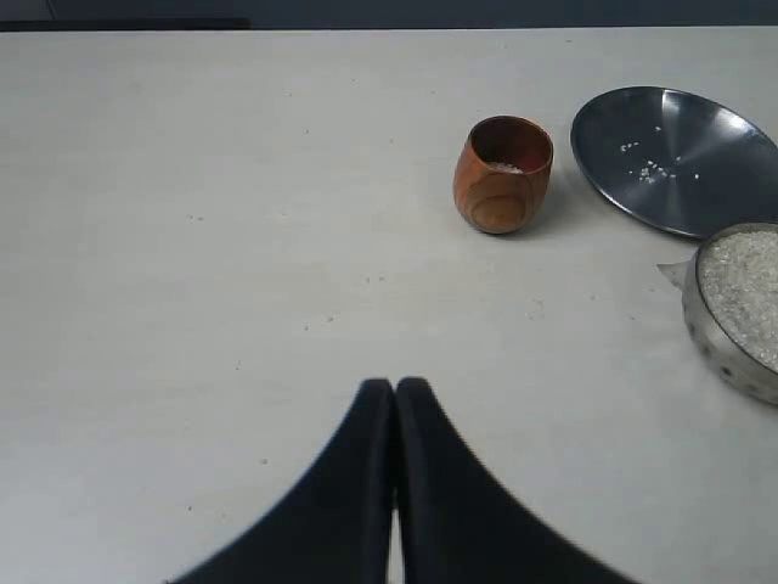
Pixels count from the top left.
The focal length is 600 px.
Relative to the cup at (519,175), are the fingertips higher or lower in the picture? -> Lower.
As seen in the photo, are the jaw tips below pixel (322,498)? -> No.
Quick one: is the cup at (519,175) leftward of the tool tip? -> No.
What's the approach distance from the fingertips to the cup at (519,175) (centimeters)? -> About 33.3 centimeters.
